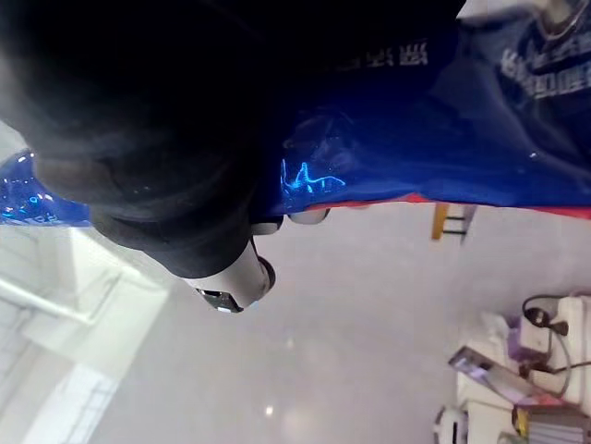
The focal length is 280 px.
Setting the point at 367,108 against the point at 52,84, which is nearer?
the point at 52,84

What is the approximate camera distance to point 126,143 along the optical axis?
0.048 meters

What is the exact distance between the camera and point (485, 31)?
62 mm

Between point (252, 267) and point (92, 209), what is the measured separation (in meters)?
0.049

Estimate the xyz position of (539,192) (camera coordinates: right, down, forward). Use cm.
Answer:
(7.0, -1.1, 7.6)

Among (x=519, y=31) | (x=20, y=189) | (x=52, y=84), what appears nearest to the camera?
(x=52, y=84)

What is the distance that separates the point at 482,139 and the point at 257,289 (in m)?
0.083

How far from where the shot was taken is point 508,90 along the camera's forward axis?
0.212 ft

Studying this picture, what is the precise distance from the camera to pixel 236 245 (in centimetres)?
7.9

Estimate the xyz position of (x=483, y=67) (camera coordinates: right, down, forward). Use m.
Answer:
(0.046, -0.039, 0.064)

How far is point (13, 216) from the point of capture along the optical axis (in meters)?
0.131

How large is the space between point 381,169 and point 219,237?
48 millimetres

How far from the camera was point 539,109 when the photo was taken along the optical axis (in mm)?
65

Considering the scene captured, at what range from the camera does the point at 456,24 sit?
0.210 ft

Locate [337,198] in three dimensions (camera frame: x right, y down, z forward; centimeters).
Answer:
(1.5, -1.0, 8.3)

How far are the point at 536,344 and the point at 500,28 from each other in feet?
3.549

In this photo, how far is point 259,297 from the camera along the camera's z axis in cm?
10.8

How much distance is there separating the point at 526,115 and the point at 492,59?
0.053 feet

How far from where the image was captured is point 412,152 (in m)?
0.073

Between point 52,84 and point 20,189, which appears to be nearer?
point 52,84

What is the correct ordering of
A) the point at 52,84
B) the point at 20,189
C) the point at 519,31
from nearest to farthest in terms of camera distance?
1. the point at 52,84
2. the point at 519,31
3. the point at 20,189

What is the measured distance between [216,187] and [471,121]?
0.065 m
